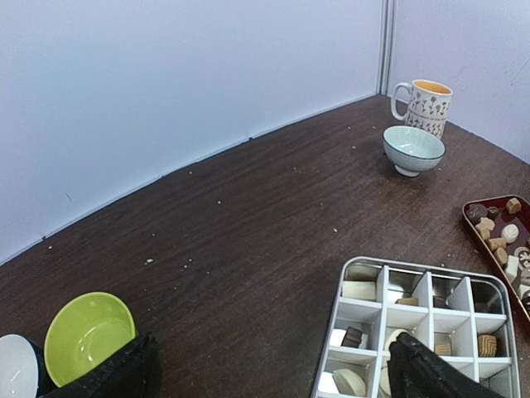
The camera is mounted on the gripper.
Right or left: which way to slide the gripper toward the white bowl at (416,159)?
right
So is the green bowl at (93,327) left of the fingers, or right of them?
left
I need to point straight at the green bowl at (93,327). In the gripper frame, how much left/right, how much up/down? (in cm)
left 20.4 centimeters, then down 13.9 centimeters
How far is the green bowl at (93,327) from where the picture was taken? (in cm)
25.0 centimeters
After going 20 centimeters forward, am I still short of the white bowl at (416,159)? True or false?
true
